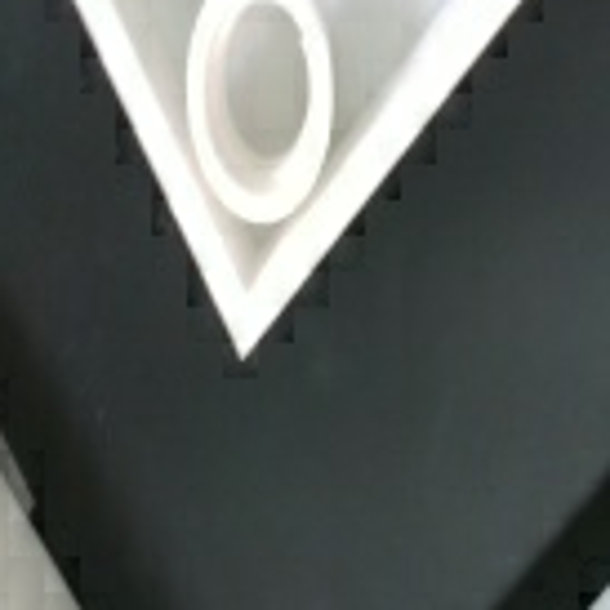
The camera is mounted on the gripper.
The distance from the camera to the surface at <95, 113> is 18.9 cm.
The distance from the camera to the surface at <514, 376> is 19.9 cm.
The distance from the camera to the surface at <465, 300> is 19.6 cm.
